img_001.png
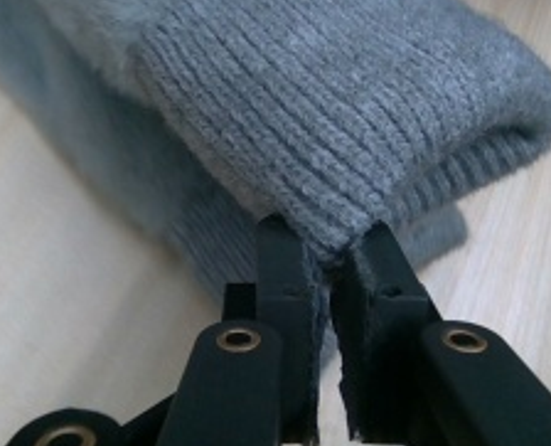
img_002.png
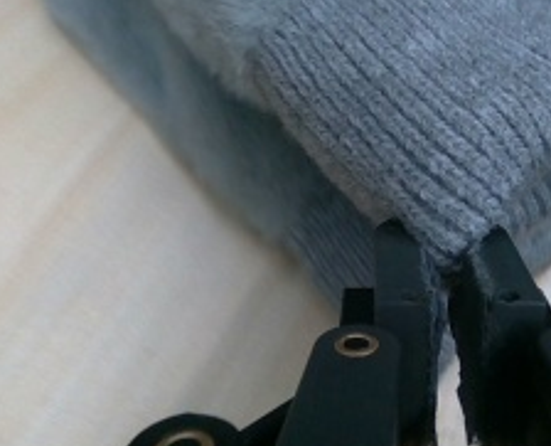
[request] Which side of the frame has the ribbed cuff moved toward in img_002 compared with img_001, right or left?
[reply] Right
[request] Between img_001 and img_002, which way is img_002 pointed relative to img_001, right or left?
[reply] Left
